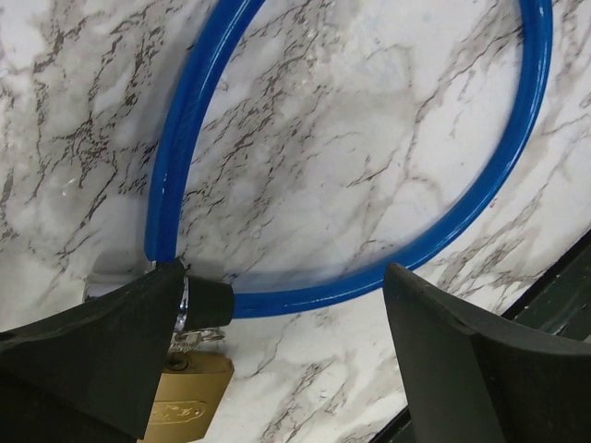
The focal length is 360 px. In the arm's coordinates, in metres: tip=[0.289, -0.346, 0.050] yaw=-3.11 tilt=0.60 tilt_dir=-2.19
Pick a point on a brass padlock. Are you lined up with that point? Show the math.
Brass padlock: pixel (196, 377)
Where the gripper would land, going straight down: (259, 239)
Error right in the picture ≈ -0.040 m
Error up in the picture ≈ -0.062 m
Picture right, in the arm's axes = (cos(yaw), sin(yaw)) = (cos(-3.11), sin(-3.11)) = (-1.000, -0.032)
Picture up, in the arm's axes = (-sin(yaw), cos(yaw)) = (0.032, -1.000)
Move = error right · picture right + error up · picture up = -0.040 · (-1.000, -0.032) + (-0.062) · (0.032, -1.000) = (0.038, 0.063) m
New position = tip + move = (0.289, -0.346) + (0.038, 0.063) = (0.327, -0.283) m
Length of the move = √(0.038² + 0.063²) = 0.074 m
Lined up (within 0.02 m)? 0.074 ≥ 0.02, so no
